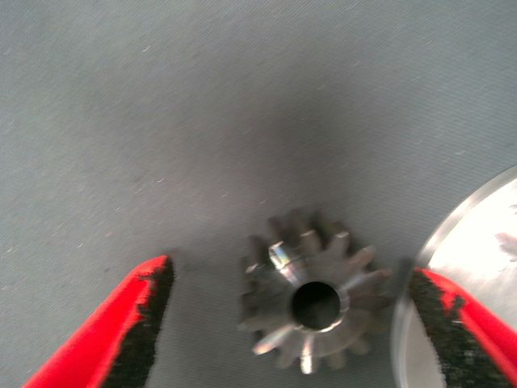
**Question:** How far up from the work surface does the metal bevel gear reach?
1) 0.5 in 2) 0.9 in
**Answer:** 2) 0.9 in

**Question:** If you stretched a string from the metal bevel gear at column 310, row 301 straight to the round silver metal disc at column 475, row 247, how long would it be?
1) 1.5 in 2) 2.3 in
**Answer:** 2) 2.3 in

